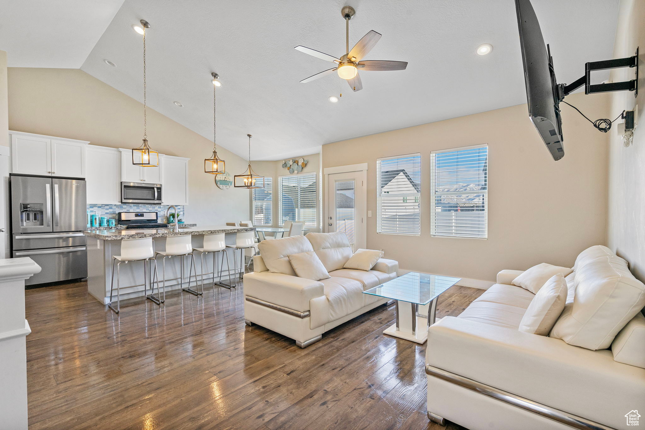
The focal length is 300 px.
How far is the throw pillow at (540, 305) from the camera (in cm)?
155.9
